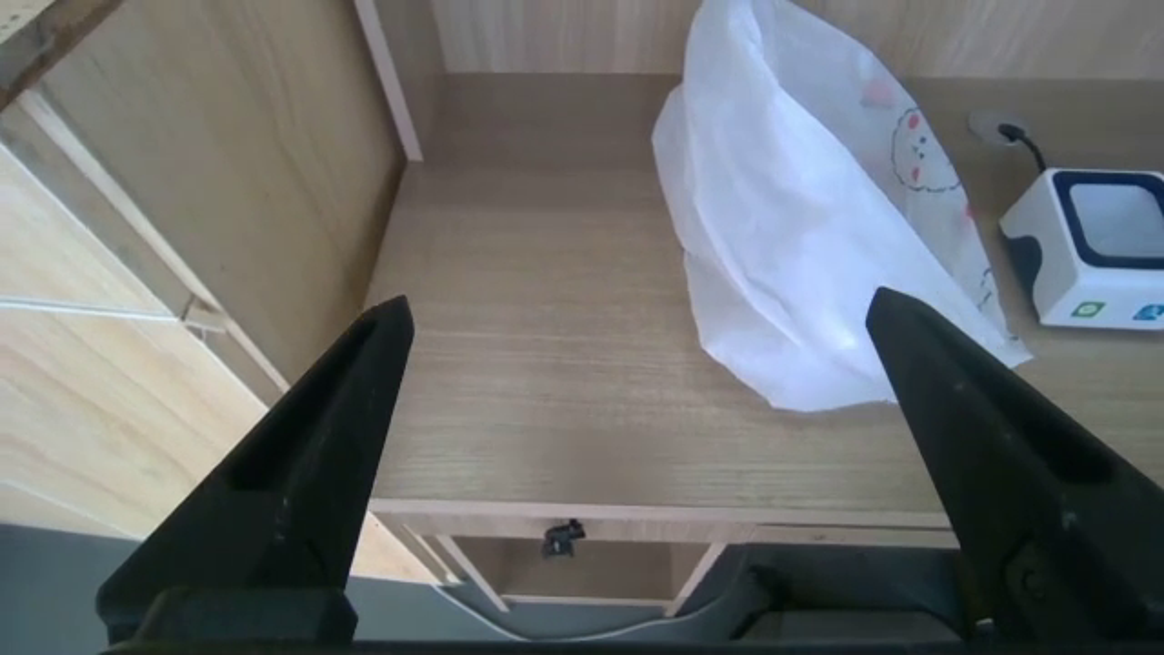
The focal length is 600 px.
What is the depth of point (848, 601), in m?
1.039
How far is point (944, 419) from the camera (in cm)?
10.3
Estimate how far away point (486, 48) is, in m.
0.633
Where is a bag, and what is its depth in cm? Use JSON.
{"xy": [813, 191], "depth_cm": 38.1}
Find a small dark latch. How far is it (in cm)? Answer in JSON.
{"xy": [568, 534], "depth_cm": 43.4}
